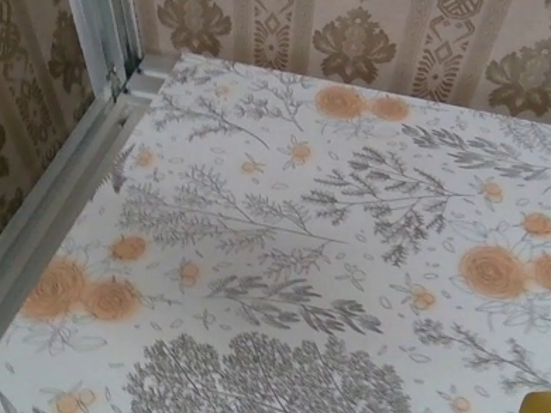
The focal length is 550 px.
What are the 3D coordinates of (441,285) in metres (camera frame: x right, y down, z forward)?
(0.104, 0.050, 0.353)

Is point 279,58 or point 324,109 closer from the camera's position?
point 324,109

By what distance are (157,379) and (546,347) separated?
227 mm

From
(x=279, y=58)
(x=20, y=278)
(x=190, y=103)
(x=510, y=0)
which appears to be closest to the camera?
(x=20, y=278)

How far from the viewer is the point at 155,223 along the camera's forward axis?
374mm

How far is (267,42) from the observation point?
0.485m

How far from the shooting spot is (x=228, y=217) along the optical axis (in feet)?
1.245

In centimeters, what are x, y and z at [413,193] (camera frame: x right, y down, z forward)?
(9.8, -0.9, 40.0)

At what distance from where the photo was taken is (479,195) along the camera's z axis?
40.1cm

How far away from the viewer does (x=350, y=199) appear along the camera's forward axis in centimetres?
39.4

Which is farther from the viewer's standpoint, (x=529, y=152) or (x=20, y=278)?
(x=529, y=152)

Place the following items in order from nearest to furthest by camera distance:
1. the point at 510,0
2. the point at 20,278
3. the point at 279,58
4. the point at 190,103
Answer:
1. the point at 20,278
2. the point at 510,0
3. the point at 190,103
4. the point at 279,58

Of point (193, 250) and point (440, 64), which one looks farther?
point (440, 64)

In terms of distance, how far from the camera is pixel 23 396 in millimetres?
294

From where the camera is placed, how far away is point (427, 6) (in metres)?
0.425

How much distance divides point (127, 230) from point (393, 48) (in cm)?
26.0

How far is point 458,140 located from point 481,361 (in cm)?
18.2

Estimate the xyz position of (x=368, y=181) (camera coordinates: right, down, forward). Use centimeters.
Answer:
(6.7, -1.8, 40.6)

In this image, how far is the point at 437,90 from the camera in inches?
18.86

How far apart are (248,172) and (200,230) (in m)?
0.062

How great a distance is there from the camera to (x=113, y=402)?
296 millimetres

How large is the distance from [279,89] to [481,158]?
0.551ft

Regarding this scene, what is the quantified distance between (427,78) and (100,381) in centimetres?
35.0
